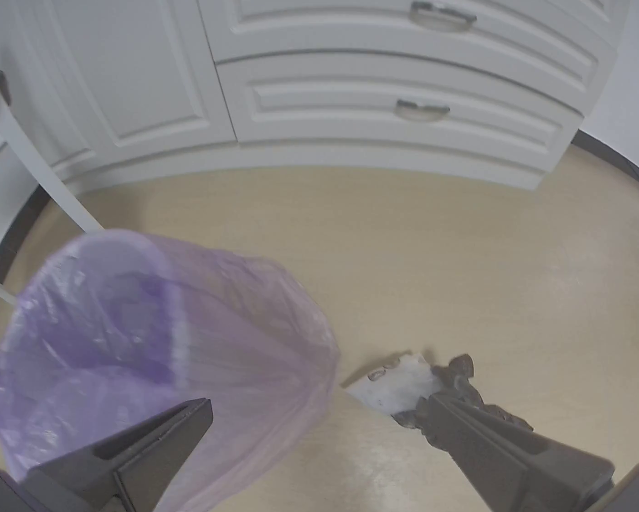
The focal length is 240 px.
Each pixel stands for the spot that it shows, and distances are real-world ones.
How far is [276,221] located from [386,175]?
28.4 centimetres

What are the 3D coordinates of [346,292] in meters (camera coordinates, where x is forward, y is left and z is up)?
(0.381, -0.044, -0.059)

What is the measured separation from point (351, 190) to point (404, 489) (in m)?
0.543

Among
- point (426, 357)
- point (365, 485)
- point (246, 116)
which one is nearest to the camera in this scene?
point (365, 485)

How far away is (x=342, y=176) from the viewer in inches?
21.61

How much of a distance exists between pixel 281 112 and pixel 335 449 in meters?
0.599

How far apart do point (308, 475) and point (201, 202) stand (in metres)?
0.574

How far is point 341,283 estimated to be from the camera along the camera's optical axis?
0.391 metres

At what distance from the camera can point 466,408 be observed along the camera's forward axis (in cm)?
6.6

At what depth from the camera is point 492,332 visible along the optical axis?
0.328 meters

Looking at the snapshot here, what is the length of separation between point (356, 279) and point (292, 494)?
1.109 ft

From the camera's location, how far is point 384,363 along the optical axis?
1.030 ft

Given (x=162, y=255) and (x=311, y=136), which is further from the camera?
(x=311, y=136)

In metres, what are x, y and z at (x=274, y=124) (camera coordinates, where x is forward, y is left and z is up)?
(0.481, 0.096, 0.287)

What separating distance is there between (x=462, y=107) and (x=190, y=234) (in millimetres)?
620

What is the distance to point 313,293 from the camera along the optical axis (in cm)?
38.3

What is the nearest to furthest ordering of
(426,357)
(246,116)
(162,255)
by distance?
(162,255)
(426,357)
(246,116)

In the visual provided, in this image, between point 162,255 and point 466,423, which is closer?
point 466,423

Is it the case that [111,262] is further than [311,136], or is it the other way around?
[311,136]

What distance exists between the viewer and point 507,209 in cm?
48.8

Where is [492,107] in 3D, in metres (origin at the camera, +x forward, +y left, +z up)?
(0.381, -0.351, 0.312)

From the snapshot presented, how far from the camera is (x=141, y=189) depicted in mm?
589

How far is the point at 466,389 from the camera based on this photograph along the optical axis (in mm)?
197
